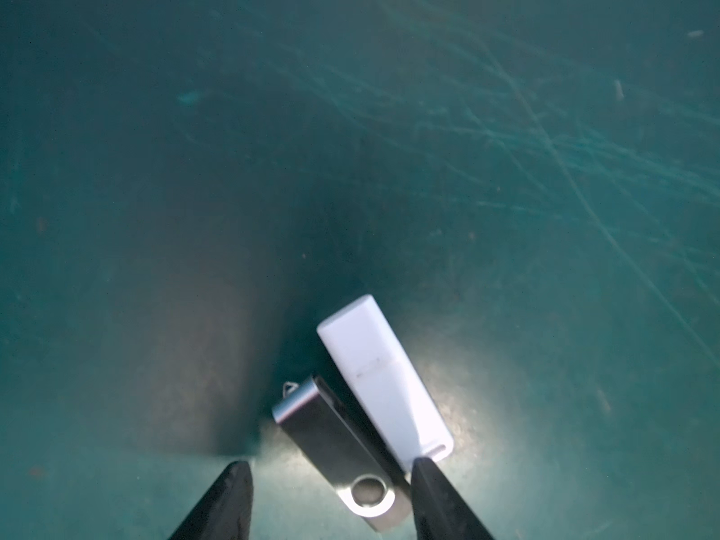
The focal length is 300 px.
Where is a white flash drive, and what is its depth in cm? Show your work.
Pixel: (357, 336)
Opposite edges: (359, 402), (415, 369)
Span in pixels = sqrt((415 - 359)**2 + (402 - 369)**2) = 65 px
True span ~ 1.9 cm
Distance = focal length * true span / span in pixels = 300 * 1.9 / 65 = 8.8 cm
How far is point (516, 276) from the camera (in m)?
0.093
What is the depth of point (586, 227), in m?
0.090
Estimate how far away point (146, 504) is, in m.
0.108
